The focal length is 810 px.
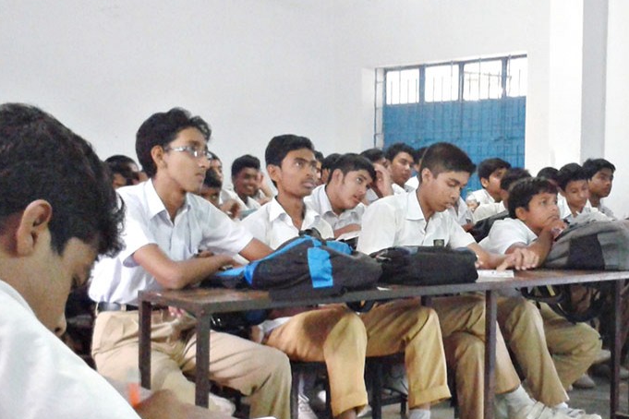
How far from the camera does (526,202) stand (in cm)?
368

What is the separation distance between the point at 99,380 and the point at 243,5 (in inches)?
285

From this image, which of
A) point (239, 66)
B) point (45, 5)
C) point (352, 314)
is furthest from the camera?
point (239, 66)

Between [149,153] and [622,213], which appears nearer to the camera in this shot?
[149,153]

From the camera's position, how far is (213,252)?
2.89 m

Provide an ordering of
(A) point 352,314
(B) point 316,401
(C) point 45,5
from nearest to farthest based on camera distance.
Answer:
(A) point 352,314
(B) point 316,401
(C) point 45,5

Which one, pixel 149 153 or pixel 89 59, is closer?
pixel 149 153

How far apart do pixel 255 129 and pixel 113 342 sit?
209 inches

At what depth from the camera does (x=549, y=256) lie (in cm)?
318

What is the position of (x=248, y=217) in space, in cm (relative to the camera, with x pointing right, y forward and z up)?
(-29, 352, -3)

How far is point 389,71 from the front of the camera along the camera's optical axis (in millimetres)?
8328

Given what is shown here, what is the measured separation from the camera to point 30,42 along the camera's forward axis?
6.22 meters

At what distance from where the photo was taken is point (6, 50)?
608cm

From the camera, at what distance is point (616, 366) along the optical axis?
3.45 metres

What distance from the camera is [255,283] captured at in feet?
7.74

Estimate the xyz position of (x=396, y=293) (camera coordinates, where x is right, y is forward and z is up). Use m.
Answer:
(0.25, 2.49, -0.26)

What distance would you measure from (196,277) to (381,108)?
6.25 m

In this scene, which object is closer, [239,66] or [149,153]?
[149,153]

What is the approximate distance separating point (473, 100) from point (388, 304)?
15.6ft

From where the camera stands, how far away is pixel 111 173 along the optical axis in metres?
0.93

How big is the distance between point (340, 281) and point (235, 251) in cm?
66

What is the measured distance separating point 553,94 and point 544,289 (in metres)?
3.46

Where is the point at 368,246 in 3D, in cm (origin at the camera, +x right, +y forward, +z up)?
(22, 328, -15)
